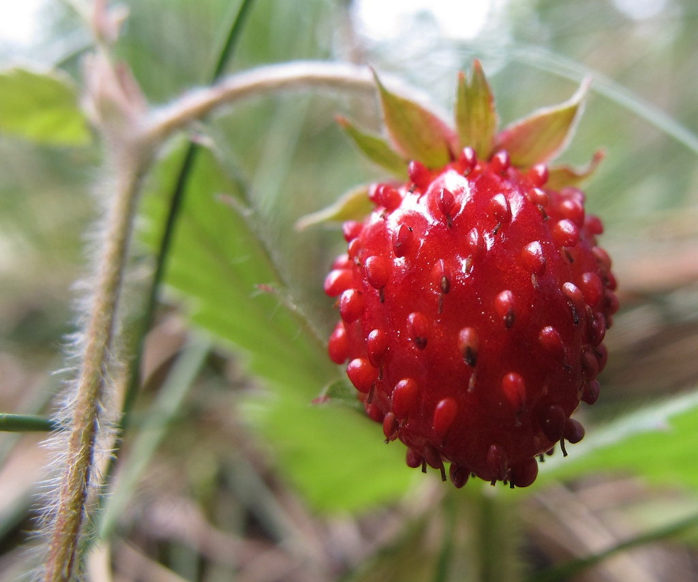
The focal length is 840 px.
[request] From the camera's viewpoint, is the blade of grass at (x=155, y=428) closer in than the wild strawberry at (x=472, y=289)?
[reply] No
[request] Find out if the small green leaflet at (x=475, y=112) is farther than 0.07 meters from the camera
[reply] No
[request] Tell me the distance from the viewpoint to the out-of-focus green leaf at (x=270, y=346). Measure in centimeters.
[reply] About 5 centimeters
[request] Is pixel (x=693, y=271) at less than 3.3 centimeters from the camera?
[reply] No
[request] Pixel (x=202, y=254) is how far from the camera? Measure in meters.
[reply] About 0.05 meters
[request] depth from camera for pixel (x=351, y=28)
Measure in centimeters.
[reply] About 6 centimeters
